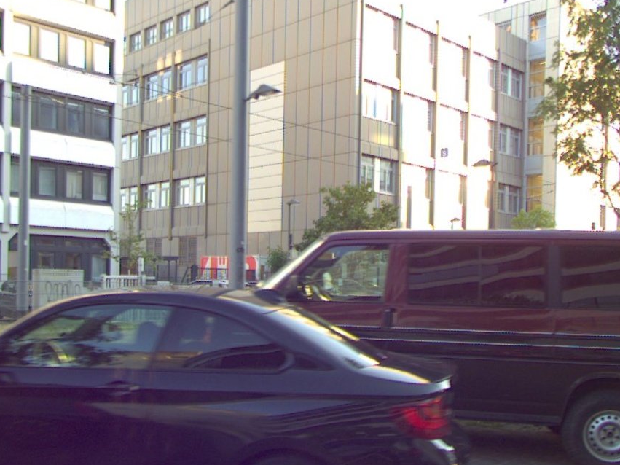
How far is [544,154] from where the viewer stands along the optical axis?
6306 cm

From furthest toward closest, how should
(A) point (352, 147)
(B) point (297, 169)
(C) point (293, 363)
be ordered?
(B) point (297, 169) → (A) point (352, 147) → (C) point (293, 363)

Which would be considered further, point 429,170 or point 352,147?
point 429,170

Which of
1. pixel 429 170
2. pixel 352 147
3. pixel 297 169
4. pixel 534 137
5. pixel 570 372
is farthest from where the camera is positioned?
pixel 534 137

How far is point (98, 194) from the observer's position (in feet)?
119

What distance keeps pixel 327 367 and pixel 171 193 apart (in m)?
57.1

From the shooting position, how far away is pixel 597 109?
438 inches

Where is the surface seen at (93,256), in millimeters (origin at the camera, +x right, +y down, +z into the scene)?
(-11091, 1136, 35961)

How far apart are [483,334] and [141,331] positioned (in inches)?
128

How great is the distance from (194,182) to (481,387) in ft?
175

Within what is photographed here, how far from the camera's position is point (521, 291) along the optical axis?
6511mm

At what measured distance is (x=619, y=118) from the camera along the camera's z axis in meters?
12.5

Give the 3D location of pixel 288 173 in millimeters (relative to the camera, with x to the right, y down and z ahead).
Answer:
(-1622, -3855, 50756)

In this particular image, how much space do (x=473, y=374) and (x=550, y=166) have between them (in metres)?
59.2

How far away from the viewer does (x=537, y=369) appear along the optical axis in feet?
20.2

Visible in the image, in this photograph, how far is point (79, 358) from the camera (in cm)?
434

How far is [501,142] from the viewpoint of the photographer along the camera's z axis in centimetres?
6053

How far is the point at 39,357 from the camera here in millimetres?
4151

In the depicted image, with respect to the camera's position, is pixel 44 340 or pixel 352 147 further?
pixel 352 147

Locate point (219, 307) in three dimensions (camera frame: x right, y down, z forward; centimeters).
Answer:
(-50, 39, 390)

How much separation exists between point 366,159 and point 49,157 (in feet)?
70.5

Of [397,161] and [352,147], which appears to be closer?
[352,147]

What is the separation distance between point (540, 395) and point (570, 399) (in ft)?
0.70
